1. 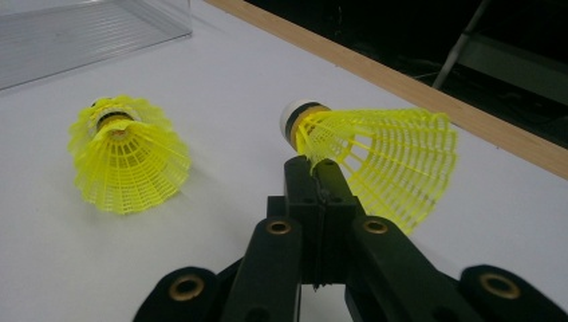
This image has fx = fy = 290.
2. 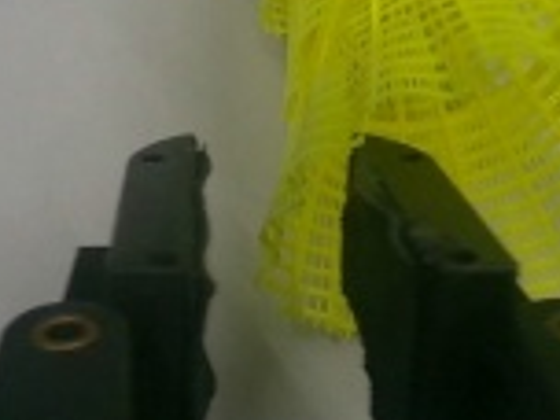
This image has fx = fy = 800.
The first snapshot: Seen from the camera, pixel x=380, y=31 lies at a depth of 166.4 centimetres.
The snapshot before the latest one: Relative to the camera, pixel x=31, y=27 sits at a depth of 33.8 centimetres.
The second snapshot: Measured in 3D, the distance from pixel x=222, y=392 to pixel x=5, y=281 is 3.8 centimetres.
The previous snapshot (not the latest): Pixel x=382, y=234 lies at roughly 6.8 centimetres from the camera.
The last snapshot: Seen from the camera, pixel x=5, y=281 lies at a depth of 12.3 centimetres.
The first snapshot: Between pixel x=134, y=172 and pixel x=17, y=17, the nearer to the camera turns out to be pixel x=134, y=172.
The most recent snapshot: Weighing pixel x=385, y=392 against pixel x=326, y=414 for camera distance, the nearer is pixel x=385, y=392.
